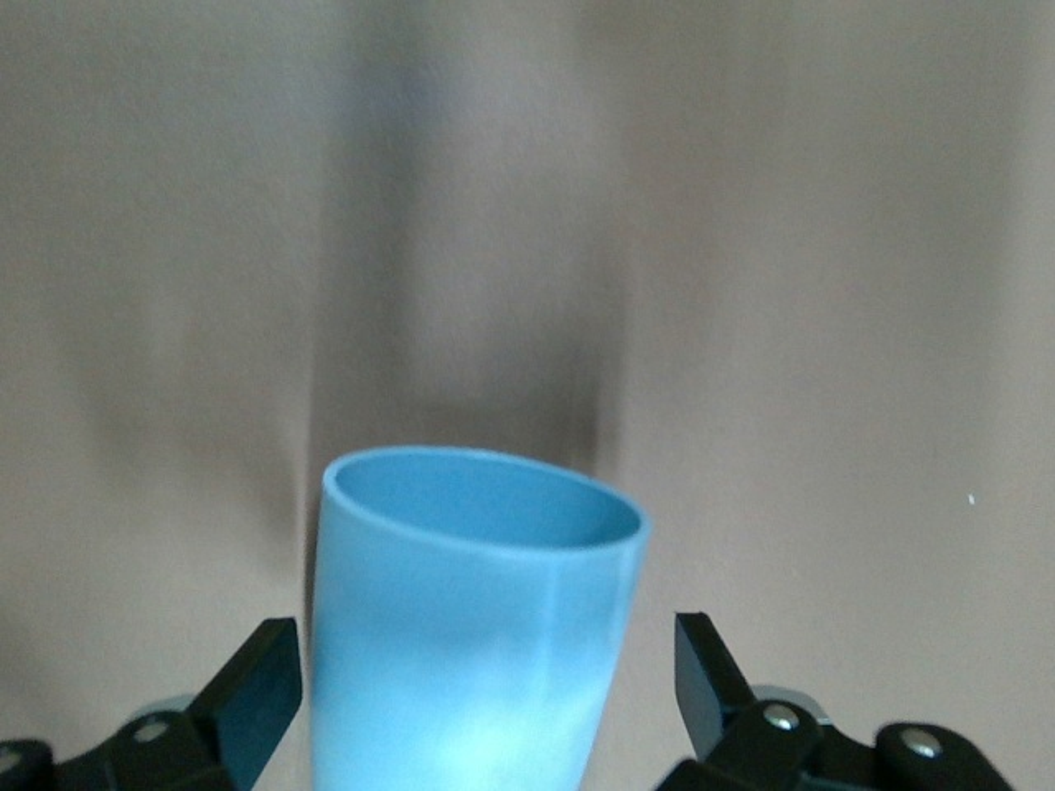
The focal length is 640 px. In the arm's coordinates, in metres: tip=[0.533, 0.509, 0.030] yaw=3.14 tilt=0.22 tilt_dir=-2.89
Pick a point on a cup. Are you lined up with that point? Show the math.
Cup: pixel (478, 569)
Going straight down, the gripper lands at: (489, 630)
Offset right in the picture ≈ -0.008 m
Offset up in the picture ≈ 0.030 m
Picture right, in the arm's axes = (cos(yaw), sin(yaw)) = (cos(3.14), sin(3.14)) = (-1.000, 0.002)
Picture up, in the arm's axes = (-sin(yaw), cos(yaw)) = (-0.002, -1.000)
Move = offset right × picture right + offset up × picture up = -0.008 × (-1.000, 0.002) + 0.030 × (-0.002, -1.000) = (0.008, -0.030) m
Target = tip + move = (0.533, 0.509) + (0.008, -0.030) = (0.541, 0.479) m
Length of the move = √(0.008² + (-0.030)²) = 0.031 m
Lined up (within 0.02 m)? 0.031 ≥ 0.02, so no
